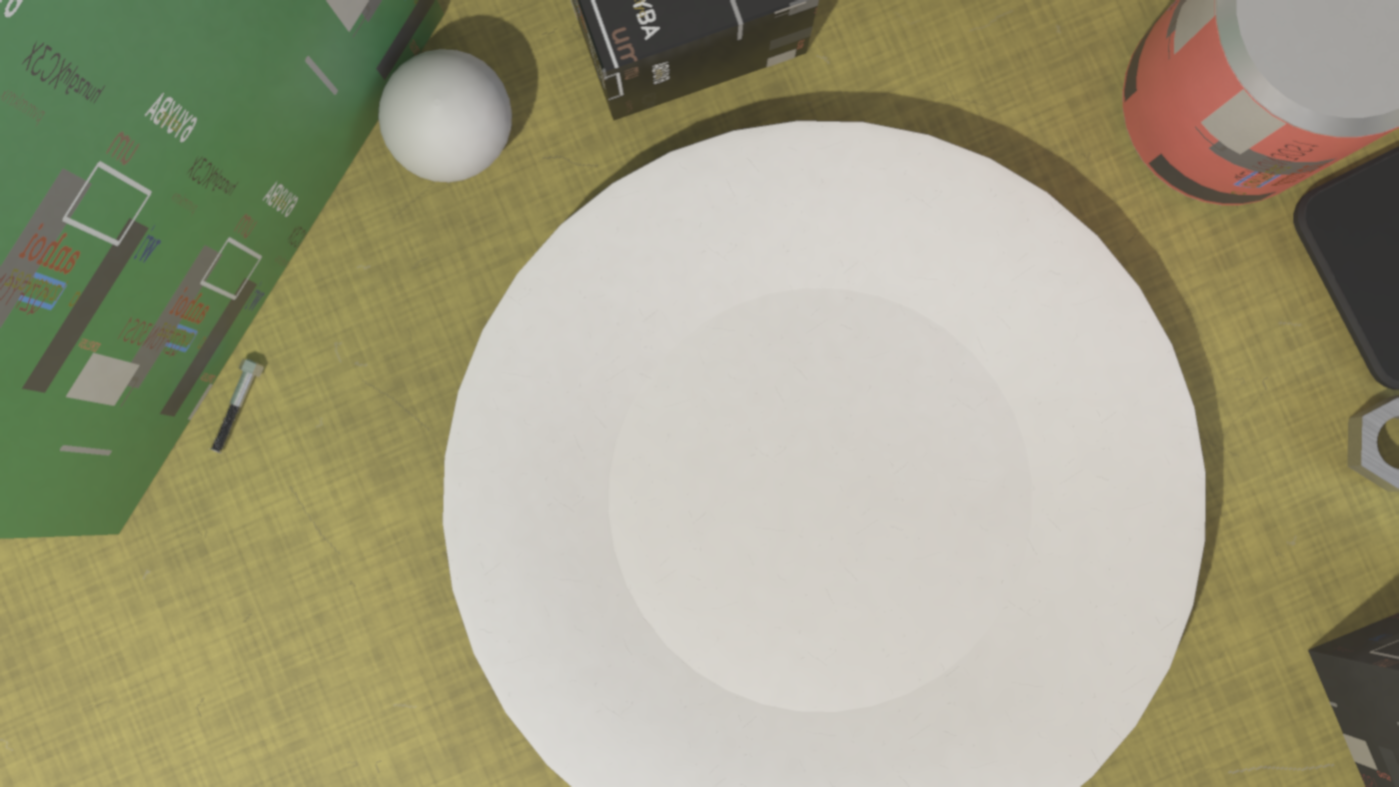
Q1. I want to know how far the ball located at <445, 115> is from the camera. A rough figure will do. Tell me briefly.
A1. About 59 centimetres.

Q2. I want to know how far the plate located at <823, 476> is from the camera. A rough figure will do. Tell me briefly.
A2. About 62 centimetres.

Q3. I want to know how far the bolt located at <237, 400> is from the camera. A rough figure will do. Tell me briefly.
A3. About 62 centimetres.

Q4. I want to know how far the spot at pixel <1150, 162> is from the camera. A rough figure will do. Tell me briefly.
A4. About 62 centimetres.

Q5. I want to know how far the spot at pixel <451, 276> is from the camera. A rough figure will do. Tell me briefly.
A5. About 63 centimetres.

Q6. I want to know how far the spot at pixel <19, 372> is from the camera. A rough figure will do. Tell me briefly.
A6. About 46 centimetres.

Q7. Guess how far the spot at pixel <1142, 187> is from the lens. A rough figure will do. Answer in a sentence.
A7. It's roughly 63 centimetres from the lens.

